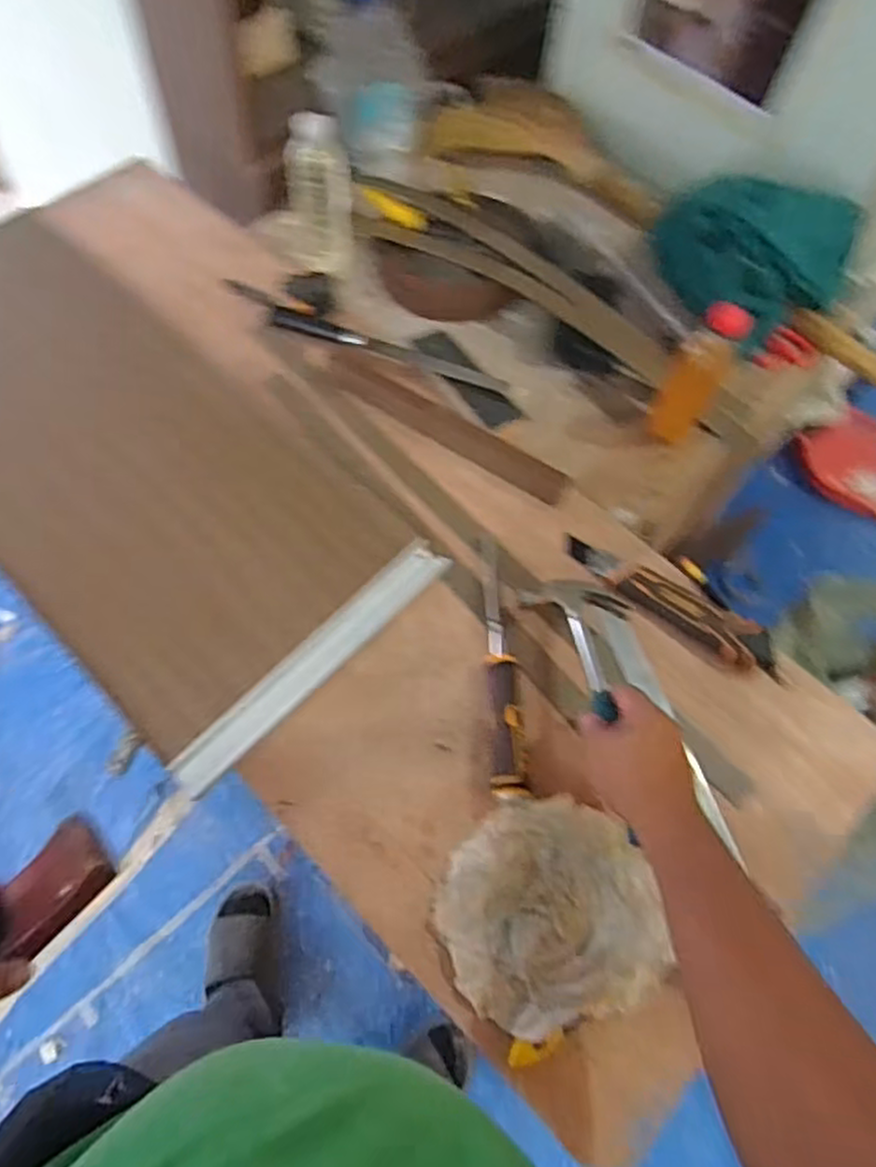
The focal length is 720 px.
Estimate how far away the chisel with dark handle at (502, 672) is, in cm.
67.7
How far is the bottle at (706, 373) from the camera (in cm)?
77.7
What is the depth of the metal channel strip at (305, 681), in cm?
67.6
